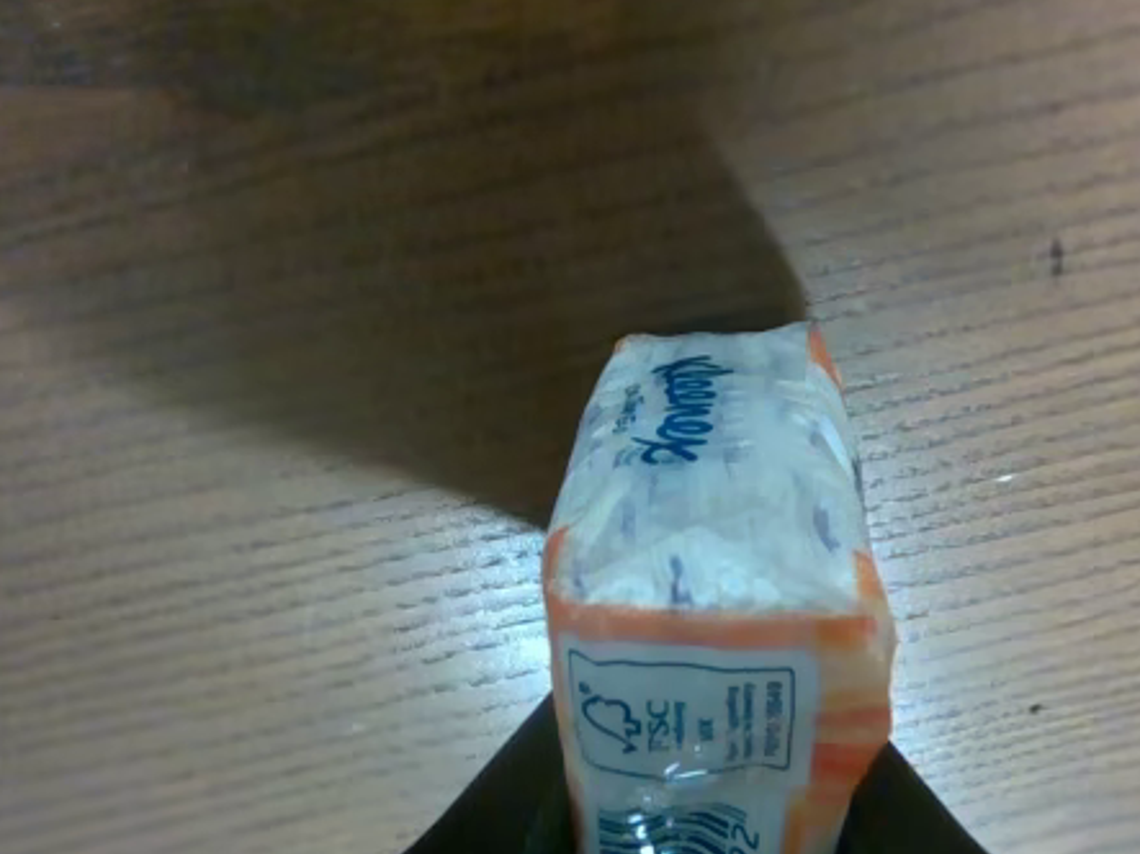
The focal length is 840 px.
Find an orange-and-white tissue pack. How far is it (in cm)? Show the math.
Pixel: (721, 567)
Opposite edges: (549, 622), (886, 600)
Span in the image = √((886 − 549)² + (622 − 600)²) = 338 px
True span ≈ 2.7 cm
Distance = focal length × true span / span in the image = 840 × 2.7 / 338 = 6.7 cm
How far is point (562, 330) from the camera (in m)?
0.102
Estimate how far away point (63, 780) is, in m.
0.119
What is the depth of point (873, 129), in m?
0.097
